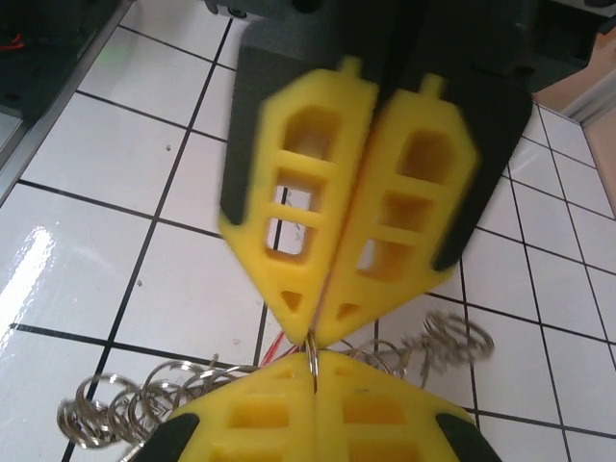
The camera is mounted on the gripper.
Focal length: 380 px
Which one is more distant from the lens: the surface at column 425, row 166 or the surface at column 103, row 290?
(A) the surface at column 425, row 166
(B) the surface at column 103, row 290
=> (B)
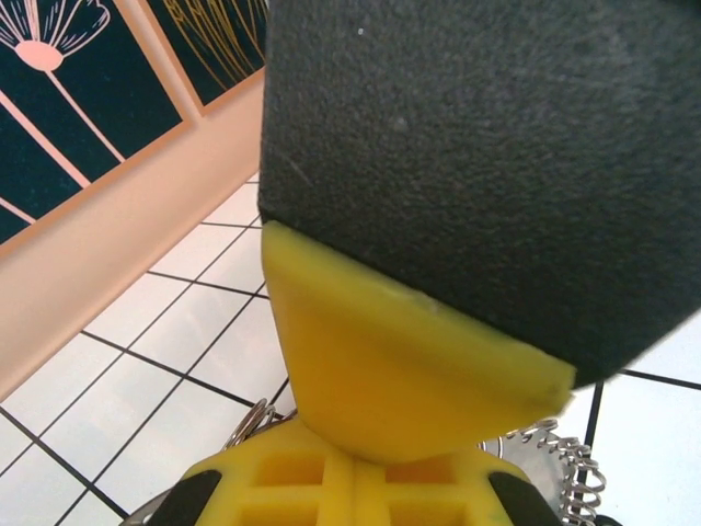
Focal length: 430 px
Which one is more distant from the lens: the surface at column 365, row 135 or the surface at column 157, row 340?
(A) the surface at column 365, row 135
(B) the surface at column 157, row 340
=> (B)
